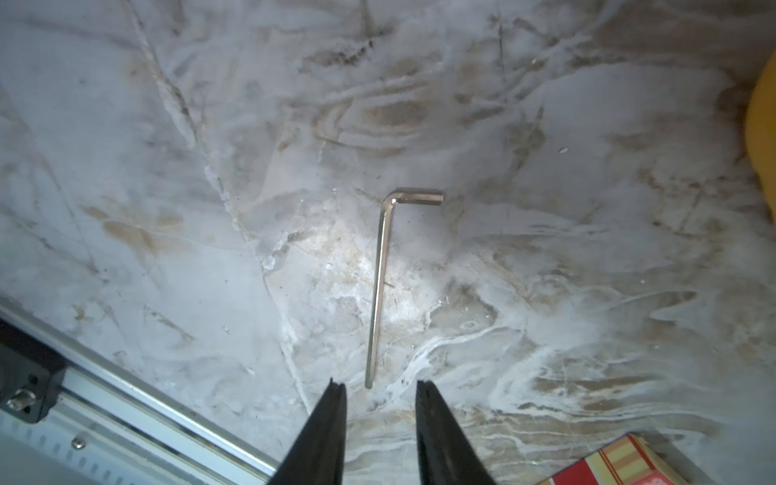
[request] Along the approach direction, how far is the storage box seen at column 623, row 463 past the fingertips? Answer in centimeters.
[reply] 2.7 centimeters
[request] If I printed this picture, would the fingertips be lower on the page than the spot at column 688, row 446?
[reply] no
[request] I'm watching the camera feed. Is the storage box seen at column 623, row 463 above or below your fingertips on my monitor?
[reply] below
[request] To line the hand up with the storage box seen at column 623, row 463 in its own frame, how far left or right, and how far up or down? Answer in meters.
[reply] 0.141 meters right and 0.092 meters down
